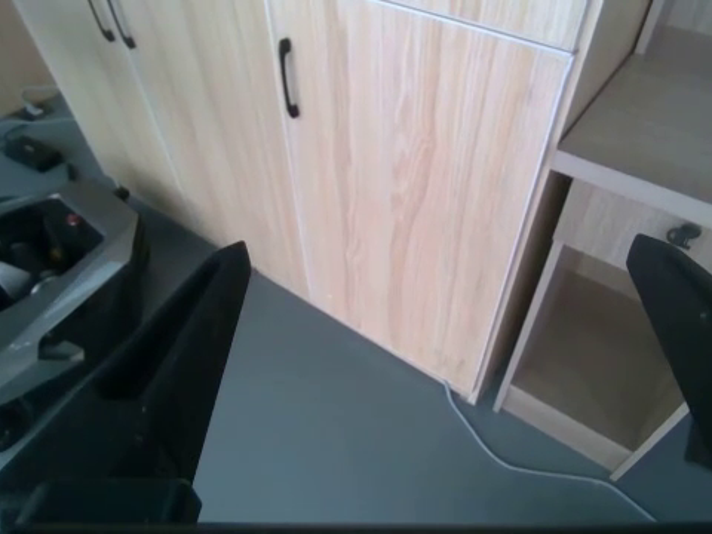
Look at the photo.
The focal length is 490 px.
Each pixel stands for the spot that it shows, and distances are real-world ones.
need distance pixel <657, 419> to pixel <689, 476>
Answer:
238 mm
How far is pixel <420, 156> from me, looking through this camera?
Answer:
686 mm
Tell which is farther away: pixel <119, 304> or pixel <666, 37>.
Answer:
pixel <119, 304>
depth of pixel <116, 137>
Answer:
1242 mm
Would you say pixel <689, 476> lies more than 670 mm from where the camera is?
Answer:
yep
How far is pixel <657, 419> from where the picture was taken?
Answer:
806 mm
From this vantage point, how far off is pixel <264, 423>?
Answer:
1058 mm
